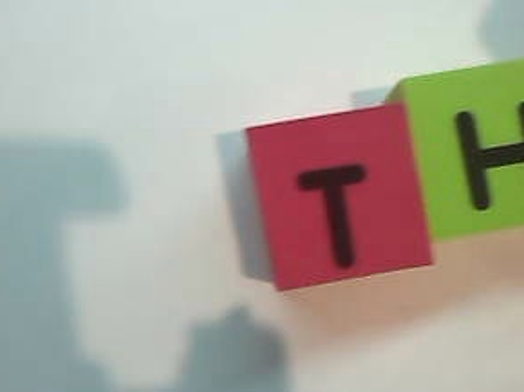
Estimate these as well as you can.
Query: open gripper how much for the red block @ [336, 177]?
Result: 1.9 in
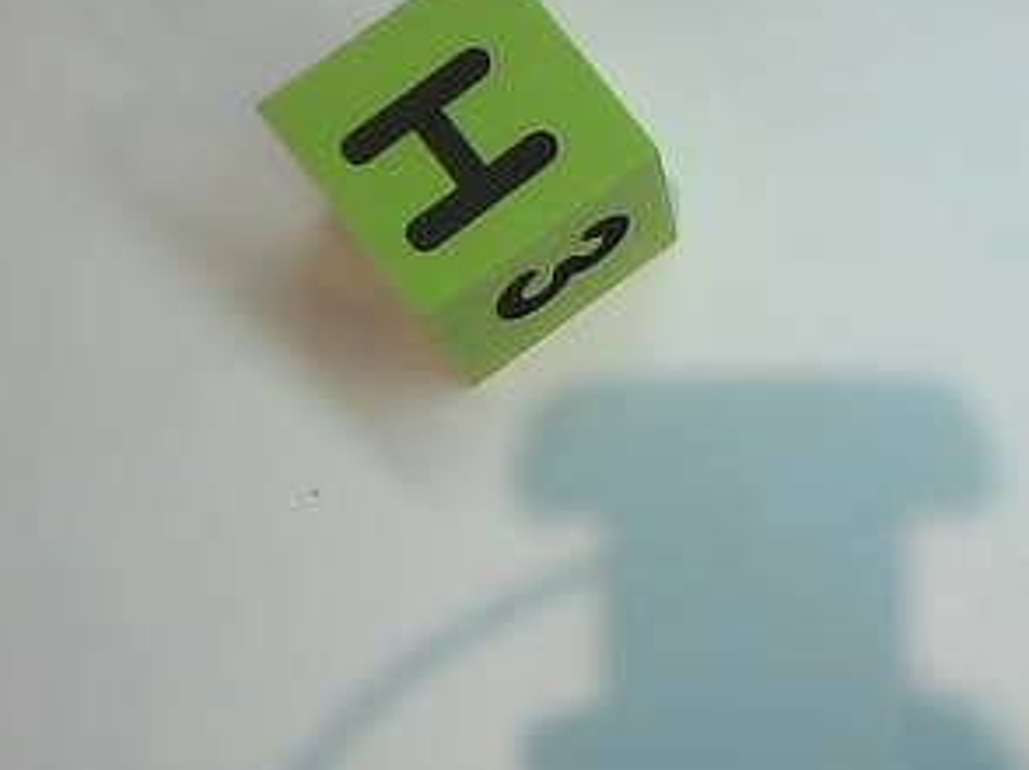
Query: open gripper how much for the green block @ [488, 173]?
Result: 2.0 in
